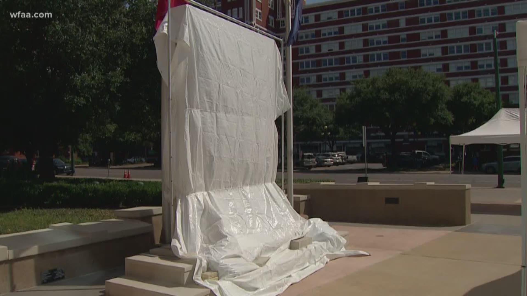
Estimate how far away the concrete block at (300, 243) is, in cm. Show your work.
Opposite edges: (289, 246), (312, 239)
Actual size ≈ 39.7 cm
Size in pixels = √((312 − 289)² + (246 − 239)²) = 24 px
Focal length ≈ 450 px
Depth = focal length × actual size ÷ size in pixels = 450 × 39.7 ÷ 24 = 744.4 cm
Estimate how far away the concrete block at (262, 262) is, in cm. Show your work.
Opposite edges: (253, 260), (268, 260)
Actual size ≈ 21.7 cm
Size in pixels = 268 − 253 = 15 px
Depth = focal length × actual size ÷ size in pixels = 450 × 21.7 ÷ 15 = 651.0 cm
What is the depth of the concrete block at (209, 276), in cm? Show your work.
Opposite edges: (201, 275), (218, 275)
Actual size ≈ 21.1 cm
Size in pixels = 218 − 201 = 17 px
Depth = focal length × actual size ÷ size in pixels = 450 × 21.1 ÷ 17 = 558.5 cm
